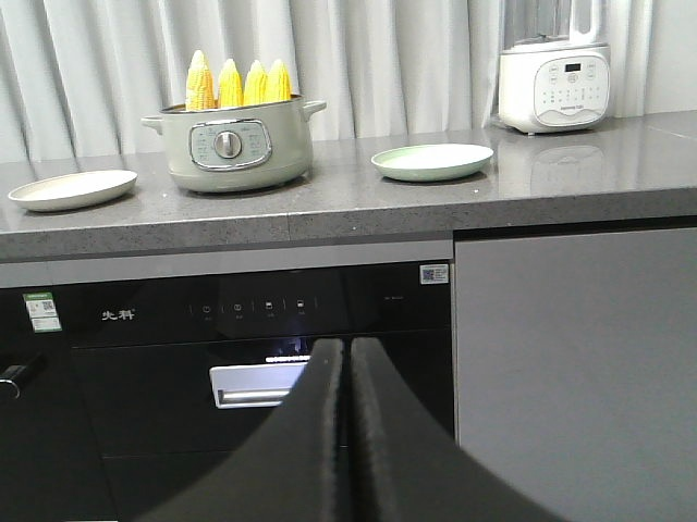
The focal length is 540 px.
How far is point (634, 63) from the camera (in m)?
1.241
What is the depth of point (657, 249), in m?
0.745
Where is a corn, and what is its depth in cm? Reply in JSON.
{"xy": [199, 81], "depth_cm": 93.2}
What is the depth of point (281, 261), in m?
0.802
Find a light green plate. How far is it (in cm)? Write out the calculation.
Location: (453, 163)
Endpoints: (376, 167), (490, 158)
Size in pixels = sqrt((490 - 376)^2 + (167 - 158)^2) = 114 px
Actual size: about 19.0 cm
Distance from the camera = focal length * actual size / size in pixels = 540 * 19.0 / 114 = 90.0 cm
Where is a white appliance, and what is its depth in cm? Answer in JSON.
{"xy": [555, 54], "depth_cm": 106.8}
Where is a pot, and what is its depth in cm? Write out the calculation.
Location: (245, 147)
Endpoints: (233, 108), (240, 189)
Size in pixels = sqrt((240 - 233)^2 + (189 - 108)^2) = 81 px
Actual size: about 12.6 cm
Distance from the camera = focal length * actual size / size in pixels = 540 * 12.6 / 81 = 84.0 cm
